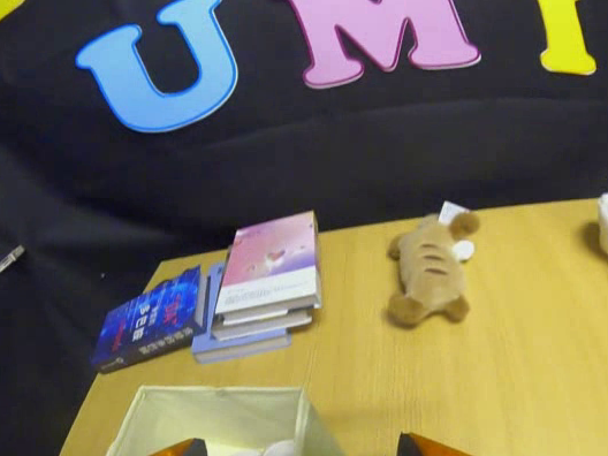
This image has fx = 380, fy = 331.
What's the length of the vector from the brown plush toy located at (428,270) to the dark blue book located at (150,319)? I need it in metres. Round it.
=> about 0.49 m
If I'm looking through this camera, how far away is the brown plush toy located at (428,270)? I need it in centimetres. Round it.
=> about 54 cm
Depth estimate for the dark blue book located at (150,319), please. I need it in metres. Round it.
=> about 0.63 m
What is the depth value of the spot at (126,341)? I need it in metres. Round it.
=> about 0.60 m
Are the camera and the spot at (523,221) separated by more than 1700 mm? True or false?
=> false
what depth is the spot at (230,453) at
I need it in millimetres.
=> about 385 mm
